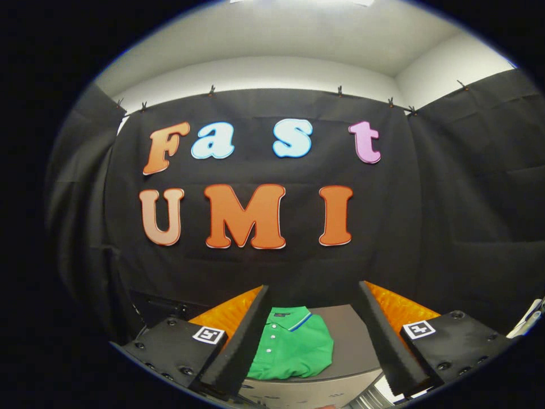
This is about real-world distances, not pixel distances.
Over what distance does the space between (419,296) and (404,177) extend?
96.9 centimetres

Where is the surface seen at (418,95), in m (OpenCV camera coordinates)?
(1.200, -1.178, 0.981)

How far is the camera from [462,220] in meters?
0.620

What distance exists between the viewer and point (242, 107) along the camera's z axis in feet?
3.411

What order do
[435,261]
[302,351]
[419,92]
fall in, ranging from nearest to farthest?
[302,351] < [435,261] < [419,92]

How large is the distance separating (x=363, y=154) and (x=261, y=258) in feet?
2.952

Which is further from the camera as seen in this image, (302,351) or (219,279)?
(219,279)

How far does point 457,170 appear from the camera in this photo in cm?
66.4

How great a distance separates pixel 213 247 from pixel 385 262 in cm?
97.1

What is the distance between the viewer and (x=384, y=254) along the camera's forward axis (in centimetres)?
91.0

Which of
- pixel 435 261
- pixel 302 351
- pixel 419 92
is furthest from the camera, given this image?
pixel 419 92

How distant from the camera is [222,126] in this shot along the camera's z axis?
1.012 meters

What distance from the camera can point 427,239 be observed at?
0.870 m

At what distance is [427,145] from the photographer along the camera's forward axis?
2.943 ft

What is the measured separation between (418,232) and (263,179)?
1.045 metres

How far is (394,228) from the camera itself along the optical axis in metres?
0.929

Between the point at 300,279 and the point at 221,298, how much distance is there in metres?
0.456

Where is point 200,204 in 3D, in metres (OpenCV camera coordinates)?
(-0.377, -0.002, 0.921)

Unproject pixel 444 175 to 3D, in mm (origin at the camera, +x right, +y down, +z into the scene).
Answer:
(1037, -232, 768)

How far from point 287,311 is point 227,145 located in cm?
95.1

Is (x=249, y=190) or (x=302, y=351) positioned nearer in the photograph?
(x=302, y=351)

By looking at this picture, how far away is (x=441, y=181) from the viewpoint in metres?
0.792

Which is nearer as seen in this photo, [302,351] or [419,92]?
[302,351]
